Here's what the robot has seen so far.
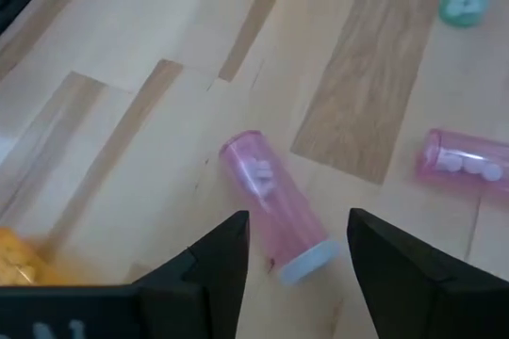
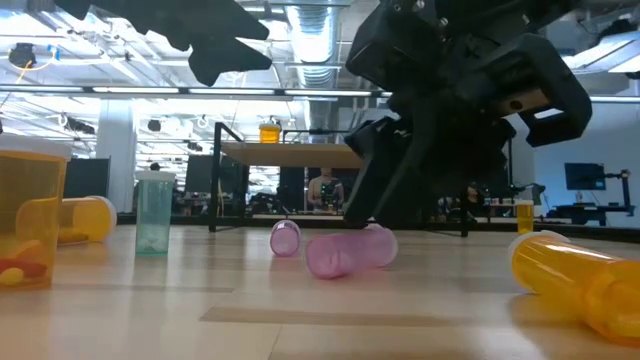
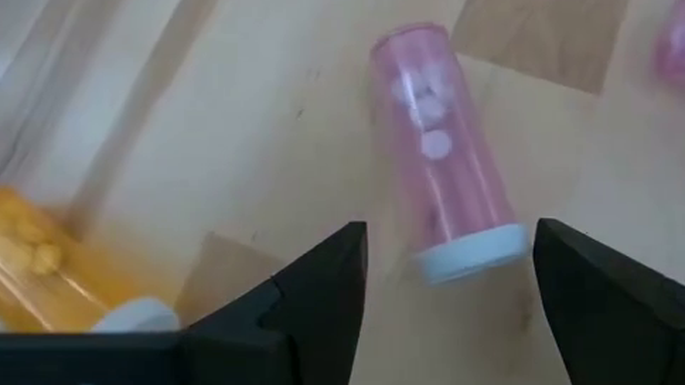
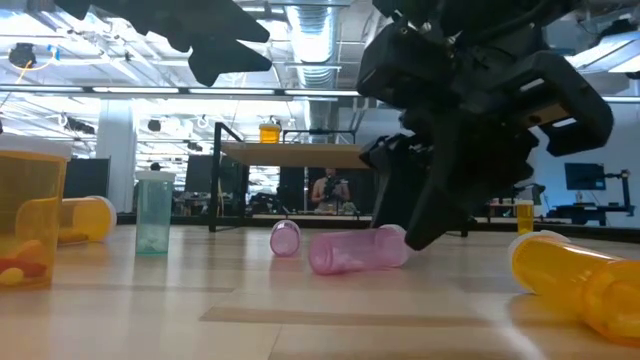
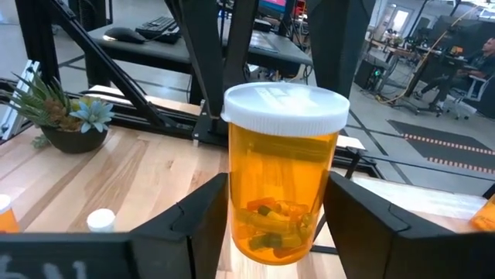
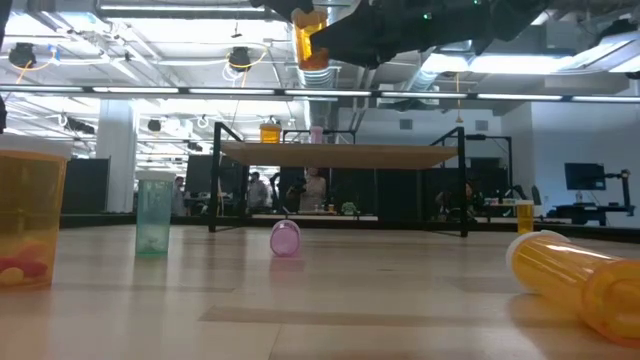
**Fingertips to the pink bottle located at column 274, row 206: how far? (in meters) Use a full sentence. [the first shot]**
The pink bottle located at column 274, row 206 is located 0.027 metres from the end effector's fingertips.

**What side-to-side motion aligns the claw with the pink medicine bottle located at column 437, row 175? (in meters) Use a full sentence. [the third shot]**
Seen from the wrist camera, the pink medicine bottle located at column 437, row 175 is offset from the fingertips by 0.003 metres to the left.

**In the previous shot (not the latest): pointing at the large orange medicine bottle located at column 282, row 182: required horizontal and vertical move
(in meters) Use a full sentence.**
Getting the TCP in line with the large orange medicine bottle located at column 282, row 182 takes 0.000 metres to the right and 0.013 metres up.

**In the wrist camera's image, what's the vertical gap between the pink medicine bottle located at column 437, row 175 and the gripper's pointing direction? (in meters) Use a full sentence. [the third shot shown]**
Viewed through the wrist-mounted camera, the pink medicine bottle located at column 437, row 175 is displaced vertically from the gripper's boresight by 0.009 metres up.

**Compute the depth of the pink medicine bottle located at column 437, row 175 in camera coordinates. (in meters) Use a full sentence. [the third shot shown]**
The pink medicine bottle located at column 437, row 175 lies at roughly 0.124 metres from the camera.

